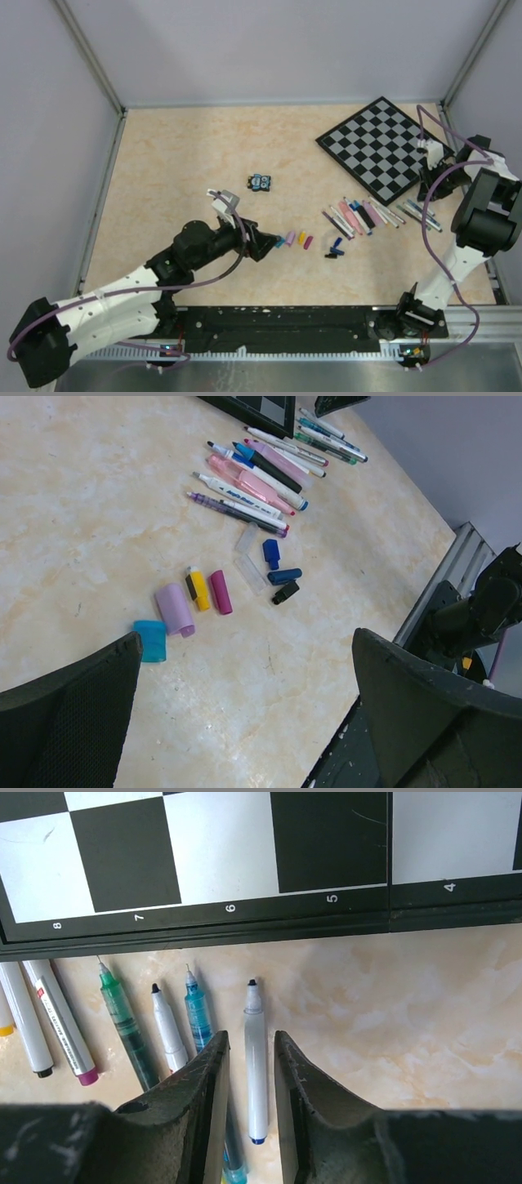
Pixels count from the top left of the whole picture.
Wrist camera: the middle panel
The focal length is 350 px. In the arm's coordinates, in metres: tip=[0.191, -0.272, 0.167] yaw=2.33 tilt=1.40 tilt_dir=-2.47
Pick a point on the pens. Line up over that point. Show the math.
Pens: pixel (249, 477)
Spot straight below the gripper: (156, 704)
Error right in the image: about 0.068 m
Error up in the image: about 0.253 m
Image right, in the arm's axes = (cos(yaw), sin(yaw)) = (cos(2.33), sin(2.33)) = (-0.688, 0.725)
Image up, in the arm's axes = (-sin(yaw), cos(yaw)) = (-0.725, -0.688)
Move = error right * image right + error up * image up = 0.068 * (-0.688, 0.725) + 0.253 * (-0.725, -0.688) = (-0.230, -0.125) m
Target = tip + move = (0.191, -0.272) + (-0.230, -0.125) = (-0.039, -0.397) m
Length of the move = sqrt((-0.230)^2 + (-0.125)^2) = 0.262 m
Already lined up (within 0.02 m)? 0.262 >= 0.02, so no
